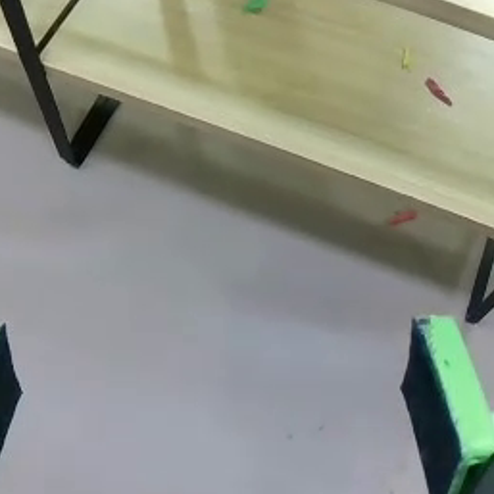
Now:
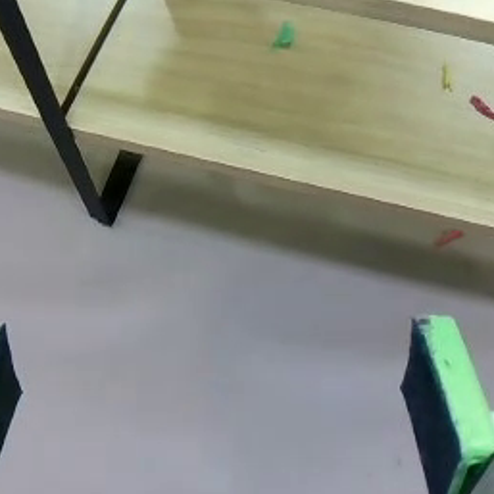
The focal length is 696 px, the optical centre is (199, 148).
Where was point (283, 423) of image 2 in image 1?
[214, 374]
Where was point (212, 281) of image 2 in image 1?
[166, 230]
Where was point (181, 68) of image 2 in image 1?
[155, 21]
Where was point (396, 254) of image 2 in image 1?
[347, 228]
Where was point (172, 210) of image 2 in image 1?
[138, 159]
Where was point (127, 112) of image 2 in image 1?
[99, 56]
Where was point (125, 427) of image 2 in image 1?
[65, 358]
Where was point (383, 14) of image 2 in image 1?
out of view
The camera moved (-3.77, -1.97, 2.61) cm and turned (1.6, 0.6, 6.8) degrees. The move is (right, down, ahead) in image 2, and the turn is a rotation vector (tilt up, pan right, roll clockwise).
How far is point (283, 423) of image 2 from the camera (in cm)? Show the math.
Same point in image 1: (214, 374)
Lens distortion: too large to triangulate
Depth by eye: about 52.5 cm
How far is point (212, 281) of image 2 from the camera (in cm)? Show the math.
Same point in image 1: (166, 230)
Lens distortion: small
With the camera's turn undone = (166, 230) rotated by (-1.6, -0.6, -6.8) degrees = (170, 254)
Disparity in x = 170 - 212 = -42 px
Pixels from centre = 170 - 199 = -29 px
Depth = (focal length * move right - pixels from centre * move ahead) / disparity = (696 * (-3.77) - (-29) * 2.61) / (-42) = (-2623.92 - (-75.69)) / (-42) = -2548.23 / (-42) = 60.7 cm
